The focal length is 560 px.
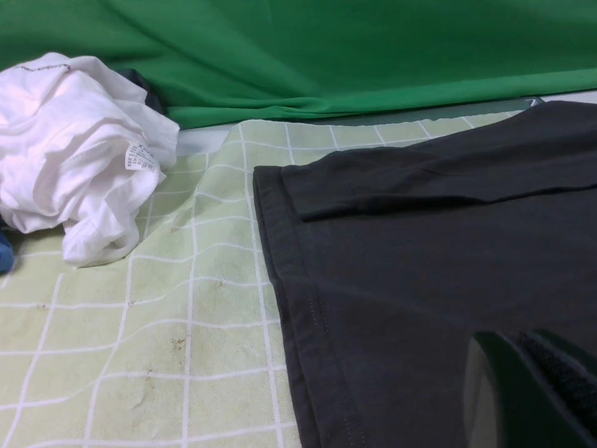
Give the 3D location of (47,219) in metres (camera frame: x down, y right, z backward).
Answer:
(-0.003, -0.196, -0.439)

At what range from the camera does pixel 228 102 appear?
24.88 inches

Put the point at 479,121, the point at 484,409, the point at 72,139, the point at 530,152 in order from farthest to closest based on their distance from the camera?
the point at 479,121 → the point at 530,152 → the point at 72,139 → the point at 484,409

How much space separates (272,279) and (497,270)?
0.154 metres

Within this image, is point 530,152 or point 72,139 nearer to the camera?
point 72,139

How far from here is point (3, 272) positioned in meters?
0.414

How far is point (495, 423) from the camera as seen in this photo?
90 millimetres

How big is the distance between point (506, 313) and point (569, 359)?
26.3 centimetres

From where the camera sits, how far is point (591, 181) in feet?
1.557

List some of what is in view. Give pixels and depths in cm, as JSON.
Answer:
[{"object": "crumpled white garment", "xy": [48, 150], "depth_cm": 42.9}]

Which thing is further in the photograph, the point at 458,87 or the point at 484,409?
the point at 458,87

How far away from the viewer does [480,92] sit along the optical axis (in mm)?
638

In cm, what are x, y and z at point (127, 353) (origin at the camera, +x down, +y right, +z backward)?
(7.7, -10.1, -33.0)

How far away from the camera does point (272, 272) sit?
0.396 metres

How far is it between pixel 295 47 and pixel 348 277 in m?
0.322

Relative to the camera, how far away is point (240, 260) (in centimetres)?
40.8

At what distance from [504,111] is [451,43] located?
9.5 cm

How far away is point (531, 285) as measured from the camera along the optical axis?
368mm
